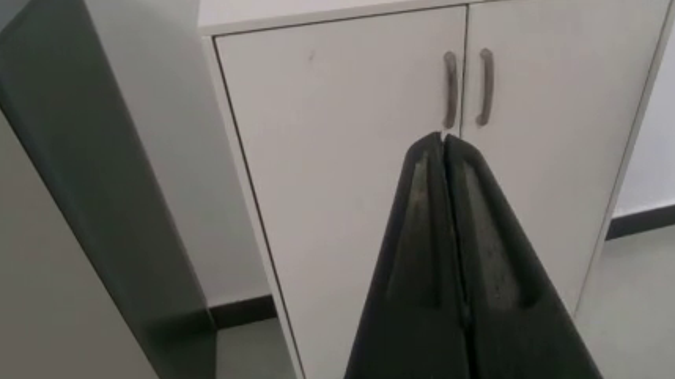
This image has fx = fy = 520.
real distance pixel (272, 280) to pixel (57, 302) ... 29.3 centimeters
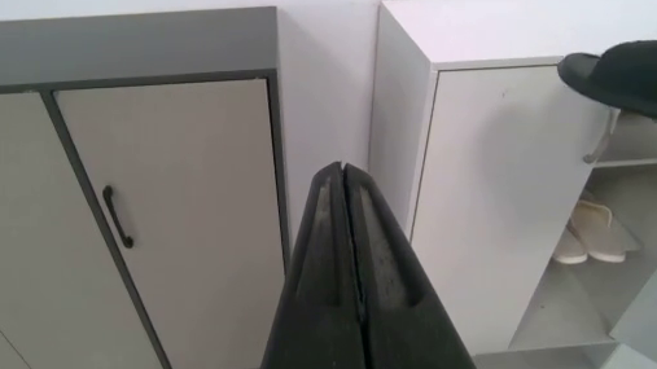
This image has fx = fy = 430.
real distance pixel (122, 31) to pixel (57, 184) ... 27.7 centimeters
